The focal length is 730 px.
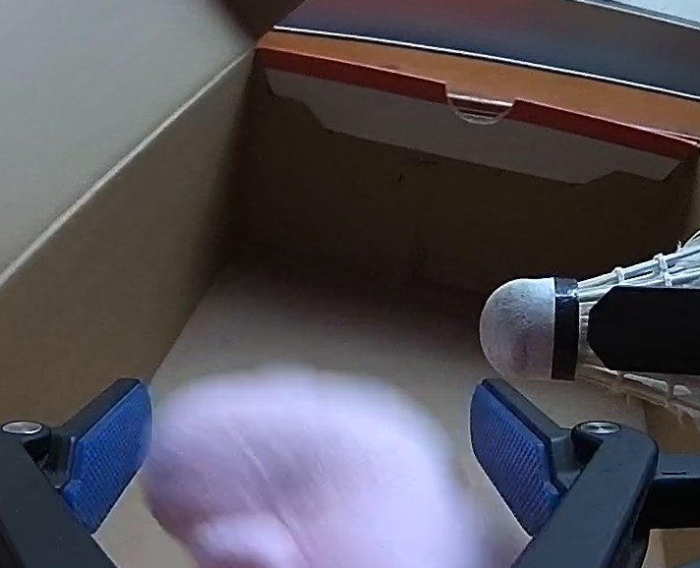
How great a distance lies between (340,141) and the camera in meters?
0.38

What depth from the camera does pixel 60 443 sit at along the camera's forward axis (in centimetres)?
10.7

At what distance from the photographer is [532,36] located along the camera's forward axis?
1.674ft

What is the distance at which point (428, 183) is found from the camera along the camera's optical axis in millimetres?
379

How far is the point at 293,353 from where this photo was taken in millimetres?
351

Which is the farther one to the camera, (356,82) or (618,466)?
(356,82)

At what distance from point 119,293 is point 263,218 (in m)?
0.16

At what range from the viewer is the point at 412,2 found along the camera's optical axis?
1.635 ft

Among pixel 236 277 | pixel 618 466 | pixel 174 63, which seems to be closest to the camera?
pixel 618 466

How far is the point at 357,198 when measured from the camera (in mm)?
392

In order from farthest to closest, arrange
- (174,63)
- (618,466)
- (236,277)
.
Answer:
(236,277) > (174,63) > (618,466)

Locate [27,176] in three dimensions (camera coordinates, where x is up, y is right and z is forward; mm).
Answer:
(30, -94, 197)

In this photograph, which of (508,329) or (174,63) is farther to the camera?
(174,63)

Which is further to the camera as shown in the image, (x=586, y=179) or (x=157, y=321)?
(x=586, y=179)

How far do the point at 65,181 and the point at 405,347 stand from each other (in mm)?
203

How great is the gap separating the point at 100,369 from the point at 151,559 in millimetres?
72

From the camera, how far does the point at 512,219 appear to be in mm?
381

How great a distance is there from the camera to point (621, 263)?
38.2cm

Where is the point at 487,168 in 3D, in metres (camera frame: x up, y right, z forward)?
(0.058, 0.070, 0.368)

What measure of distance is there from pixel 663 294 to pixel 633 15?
0.42 meters

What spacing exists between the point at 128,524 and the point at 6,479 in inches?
7.23

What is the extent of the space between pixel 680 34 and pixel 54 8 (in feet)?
1.52

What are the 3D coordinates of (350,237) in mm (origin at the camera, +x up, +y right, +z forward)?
(26, 0, 406)
